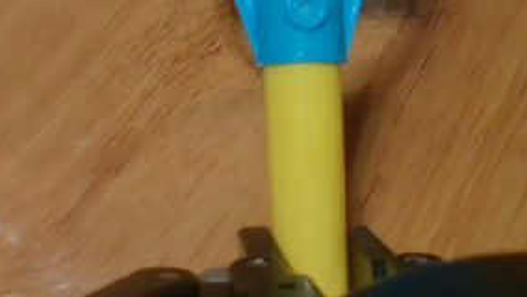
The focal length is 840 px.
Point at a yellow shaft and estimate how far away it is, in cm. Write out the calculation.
Position in the image: (305, 134)
Edges: (272, 184), (344, 180)
Span in the image = √((344 - 272)² + (184 - 180)²) = 72 px
Physical span ≈ 1.5 cm
Distance = focal length · physical span / span in the image = 840 · 1.5 / 72 = 17.5 cm
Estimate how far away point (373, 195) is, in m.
0.31
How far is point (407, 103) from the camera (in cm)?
32.1
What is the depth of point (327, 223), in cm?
16.9
